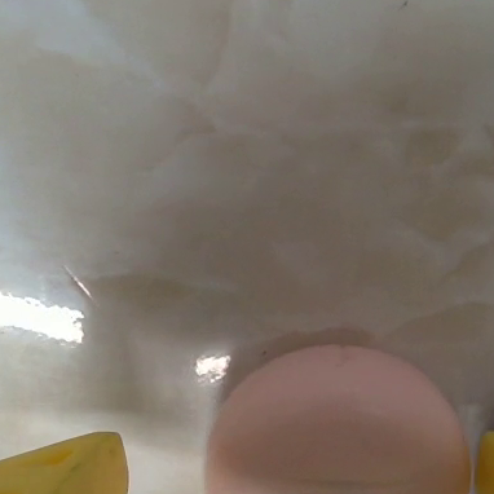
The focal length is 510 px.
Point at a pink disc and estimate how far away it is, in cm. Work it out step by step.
Pixel: (338, 453)
Endpoints: (207, 457), (467, 457)
Apparent span = 467 − 207 = 260 px
Actual span ≈ 4.8 cm
Depth = focal length × actual span ÷ apparent span = 510 × 4.8 ÷ 260 = 9.4 cm
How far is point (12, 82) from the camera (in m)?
0.084
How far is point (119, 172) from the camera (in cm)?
8.9
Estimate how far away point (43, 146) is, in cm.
8.7
